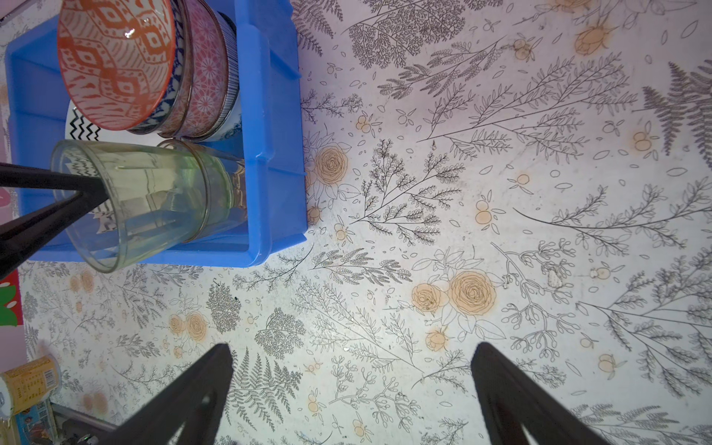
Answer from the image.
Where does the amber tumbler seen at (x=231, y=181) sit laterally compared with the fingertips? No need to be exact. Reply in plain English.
11 cm to the left.
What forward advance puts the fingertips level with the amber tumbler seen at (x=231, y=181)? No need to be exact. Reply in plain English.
Roughly 16 cm ahead of the tips.
